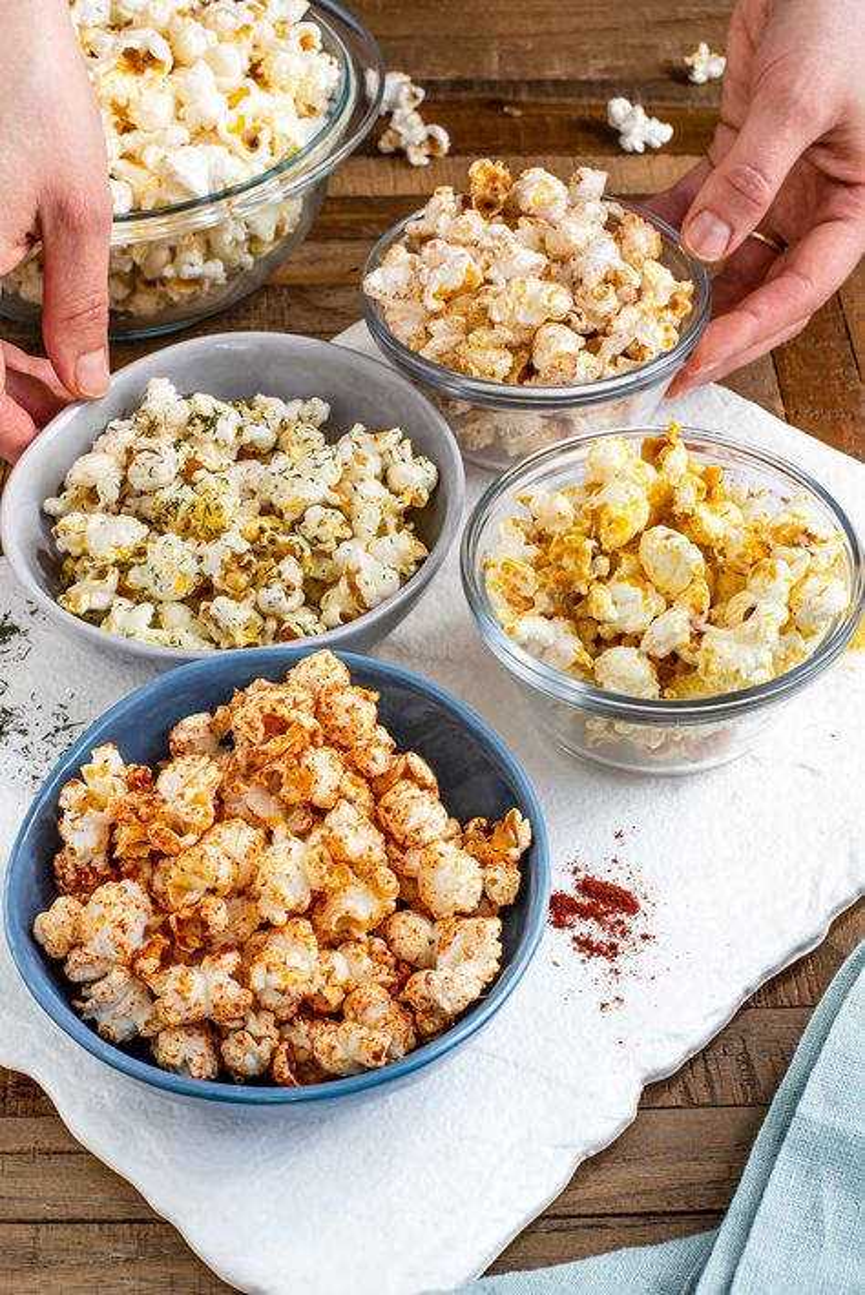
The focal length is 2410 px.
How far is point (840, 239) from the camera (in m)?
0.887
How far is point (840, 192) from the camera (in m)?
0.887
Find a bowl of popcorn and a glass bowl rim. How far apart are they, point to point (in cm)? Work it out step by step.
Bowl of popcorn: pixel (535, 309), depth: about 81.7 cm
Glass bowl rim: pixel (541, 393), depth: about 81.8 cm
Offset across the image: about 2.8 cm
Depth offset = 81.8 - 81.7 = 0.1 cm
Total distance = sqrt(offset across the image^2 + depth offset^2) = sqrt(2.8^2 + 0.1^2) = 2.8 cm
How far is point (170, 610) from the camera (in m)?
0.777
